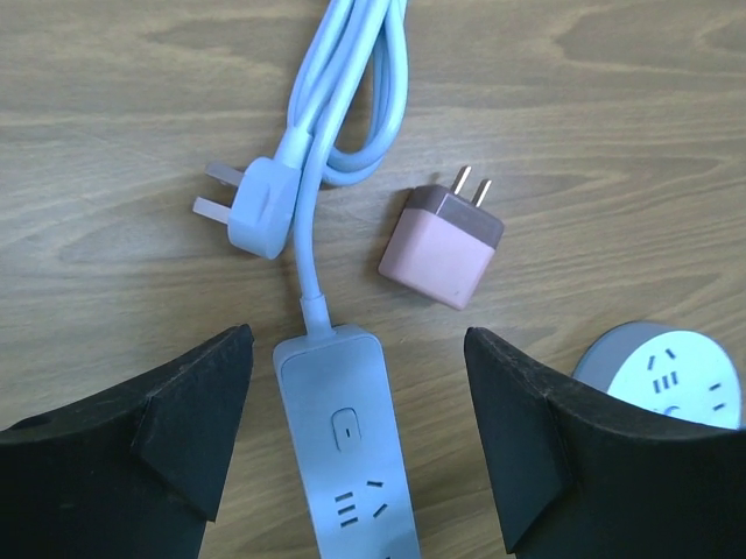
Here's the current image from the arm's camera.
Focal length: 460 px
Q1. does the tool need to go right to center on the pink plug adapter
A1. yes

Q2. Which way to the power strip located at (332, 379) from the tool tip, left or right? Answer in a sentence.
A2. The power strip located at (332, 379) is positioned to the gripper's left.

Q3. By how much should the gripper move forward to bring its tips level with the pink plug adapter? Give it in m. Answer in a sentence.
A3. Depth-wise, along the approach, the pink plug adapter lies in front of the fingers by 0.055 meters.

